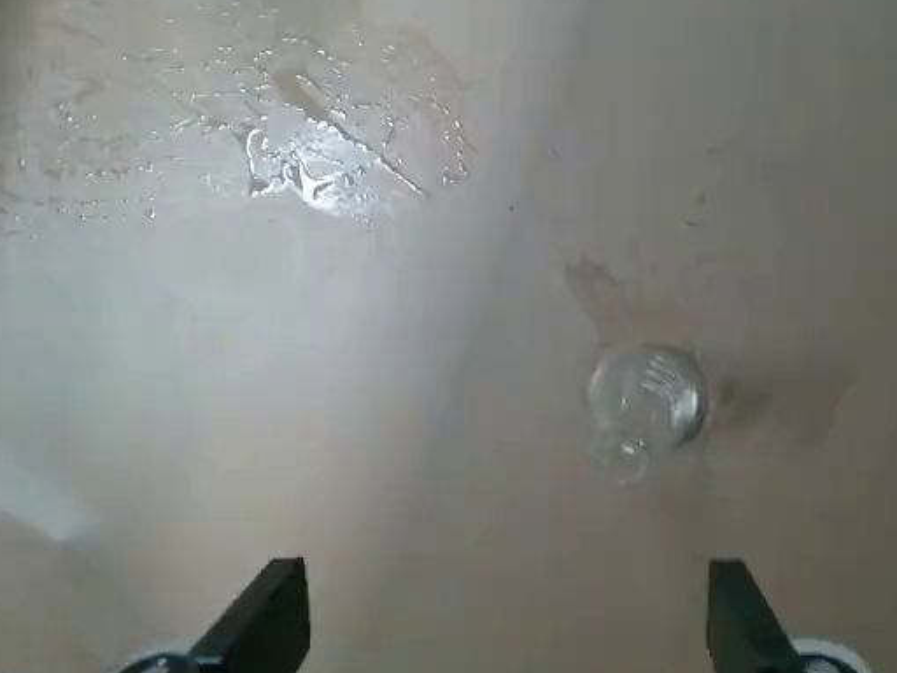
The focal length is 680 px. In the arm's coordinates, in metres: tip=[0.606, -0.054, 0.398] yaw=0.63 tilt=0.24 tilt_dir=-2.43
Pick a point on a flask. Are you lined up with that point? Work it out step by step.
Flask: pixel (647, 396)
Where the gripper would land: (659, 330)
Error right in the picture ≈ -0.009 m
Error up in the picture ≈ -0.055 m
Picture right, in the arm's axes = (cos(yaw), sin(yaw)) = (cos(0.63), sin(0.63)) = (0.808, 0.589)
Picture up, in the arm's axes = (-sin(yaw), cos(yaw)) = (-0.589, 0.808)
Move = error right × picture right + error up × picture up = -0.009 × (0.808, 0.589) + (-0.055) × (-0.589, 0.808) = (0.025, -0.050) m
Goal = tip + move = (0.606, -0.054) + (0.025, -0.050) = (0.631, -0.104) m
Length of the move = √(0.025² + (-0.050)²) = 0.056 m
Lined up (within 0.02 m)? 0.056 ≥ 0.02, so no
